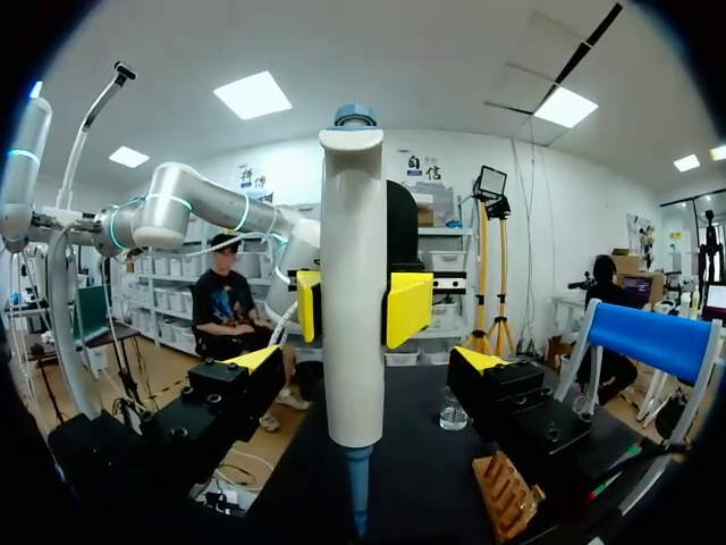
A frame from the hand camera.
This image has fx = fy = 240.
The spot at pixel (532, 157) is at a depth of 2.24 meters.
The spot at pixel (284, 84) is at a depth of 1.56 meters.
The spot at pixel (500, 216) is at a depth of 1.85 meters.
The spot at pixel (414, 92) is at a depth of 1.73 meters.
